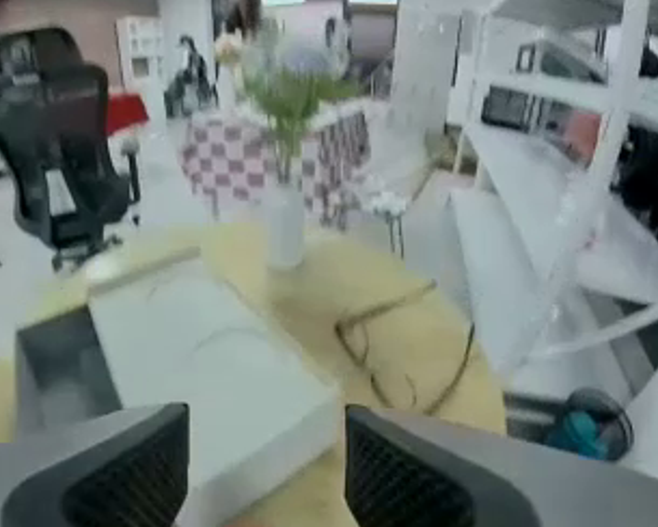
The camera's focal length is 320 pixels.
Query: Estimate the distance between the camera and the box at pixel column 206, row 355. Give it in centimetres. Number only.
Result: 25
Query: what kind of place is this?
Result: It looks like an indoor workspace with an office chair, tables and white shelving.
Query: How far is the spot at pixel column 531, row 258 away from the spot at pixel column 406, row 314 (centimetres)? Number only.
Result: 65
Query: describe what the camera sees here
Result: Two dark gripper fingers point at a light wood table holding a partly open white box, a pair of glasses and a white vase with greenery, with an office chair, a checkered tablecloth and white shelves behind.
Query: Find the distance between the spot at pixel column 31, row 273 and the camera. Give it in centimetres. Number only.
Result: 142
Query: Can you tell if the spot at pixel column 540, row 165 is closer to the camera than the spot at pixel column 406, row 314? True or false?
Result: false
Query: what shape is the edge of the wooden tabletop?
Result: The tabletop has a rounded edge.
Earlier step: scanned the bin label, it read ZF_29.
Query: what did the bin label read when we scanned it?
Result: The bin label read ZF_29.
